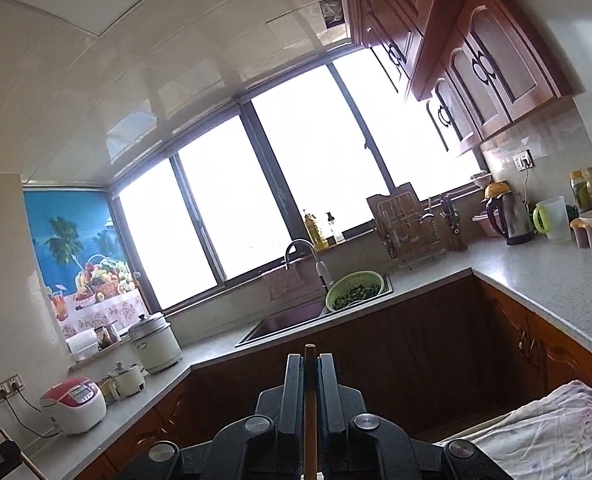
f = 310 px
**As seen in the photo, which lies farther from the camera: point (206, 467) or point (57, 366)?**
Point (57, 366).

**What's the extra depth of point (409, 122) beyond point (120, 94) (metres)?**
0.49 m.

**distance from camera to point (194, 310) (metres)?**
2.09 m.

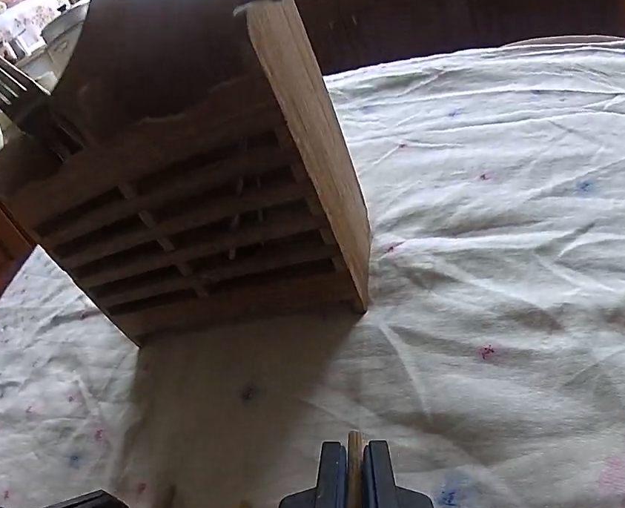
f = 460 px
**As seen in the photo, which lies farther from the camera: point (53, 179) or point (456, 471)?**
Point (53, 179).

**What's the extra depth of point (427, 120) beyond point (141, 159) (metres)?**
0.16 m.

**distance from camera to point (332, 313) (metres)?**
0.21 m.

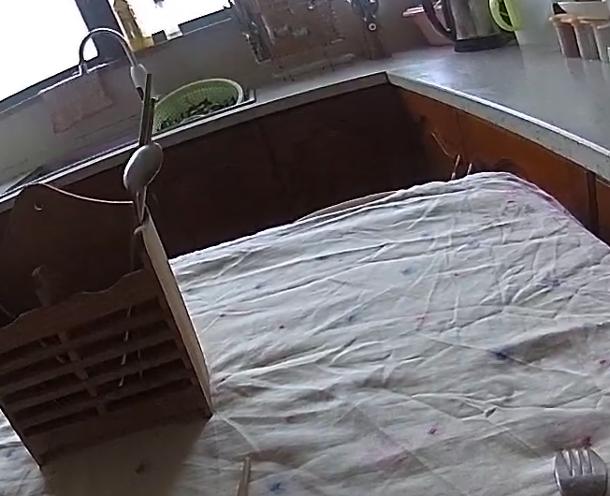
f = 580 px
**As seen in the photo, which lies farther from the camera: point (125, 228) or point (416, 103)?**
Point (416, 103).

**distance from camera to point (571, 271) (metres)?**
0.44 m.

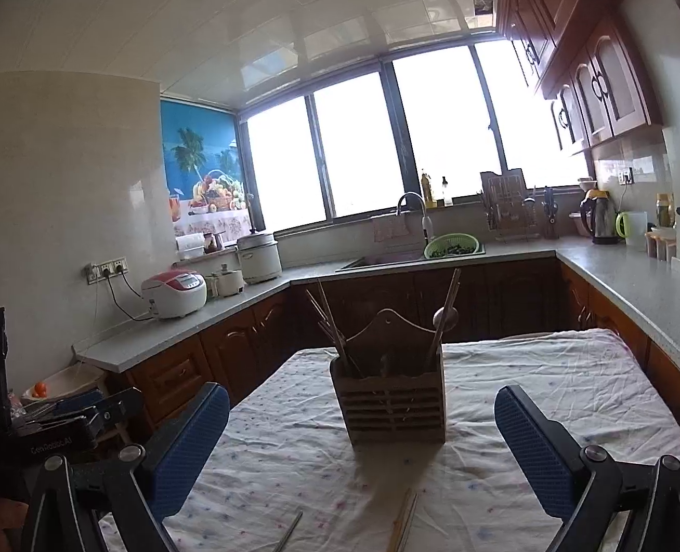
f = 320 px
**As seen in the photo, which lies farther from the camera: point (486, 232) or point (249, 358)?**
Point (486, 232).

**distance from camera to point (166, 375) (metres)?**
1.04 m.

